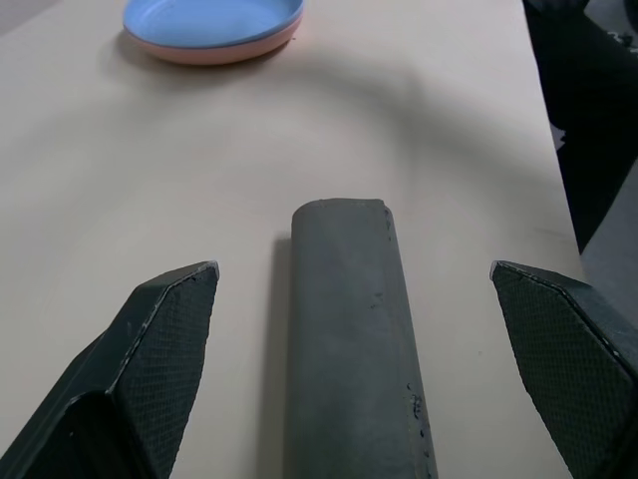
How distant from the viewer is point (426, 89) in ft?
1.17

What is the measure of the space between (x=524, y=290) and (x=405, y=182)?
7.89 inches

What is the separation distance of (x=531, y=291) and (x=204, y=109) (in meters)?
0.32

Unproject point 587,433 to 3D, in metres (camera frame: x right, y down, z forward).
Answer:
(0.045, 0.032, 0.065)

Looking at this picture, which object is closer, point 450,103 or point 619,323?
point 619,323

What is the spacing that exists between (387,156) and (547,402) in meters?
0.24

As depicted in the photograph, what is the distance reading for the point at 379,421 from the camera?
5.68 inches

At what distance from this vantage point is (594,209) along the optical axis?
2.973 feet

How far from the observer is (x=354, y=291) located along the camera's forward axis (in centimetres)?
18.5

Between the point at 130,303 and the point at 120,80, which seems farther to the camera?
the point at 120,80

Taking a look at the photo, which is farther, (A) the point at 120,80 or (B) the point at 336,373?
(A) the point at 120,80

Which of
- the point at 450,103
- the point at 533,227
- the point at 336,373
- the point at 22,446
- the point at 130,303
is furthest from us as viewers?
the point at 450,103

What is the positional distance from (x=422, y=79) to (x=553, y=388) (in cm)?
34.8

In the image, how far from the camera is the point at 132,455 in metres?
0.06

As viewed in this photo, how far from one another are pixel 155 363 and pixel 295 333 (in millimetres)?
113

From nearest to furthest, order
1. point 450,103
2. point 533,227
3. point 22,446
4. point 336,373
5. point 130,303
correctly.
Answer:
point 22,446 → point 130,303 → point 336,373 → point 533,227 → point 450,103

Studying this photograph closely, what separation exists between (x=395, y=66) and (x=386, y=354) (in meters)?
0.31

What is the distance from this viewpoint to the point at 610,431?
0.195 ft

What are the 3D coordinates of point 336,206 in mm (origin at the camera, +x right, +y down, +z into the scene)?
(10, -20, 221)

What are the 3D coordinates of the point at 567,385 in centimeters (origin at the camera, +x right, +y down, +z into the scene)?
(4.5, 2.6, 7.0)

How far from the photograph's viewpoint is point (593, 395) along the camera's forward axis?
0.06 metres

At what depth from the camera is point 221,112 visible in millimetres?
339

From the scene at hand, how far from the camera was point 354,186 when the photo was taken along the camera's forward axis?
0.28 meters
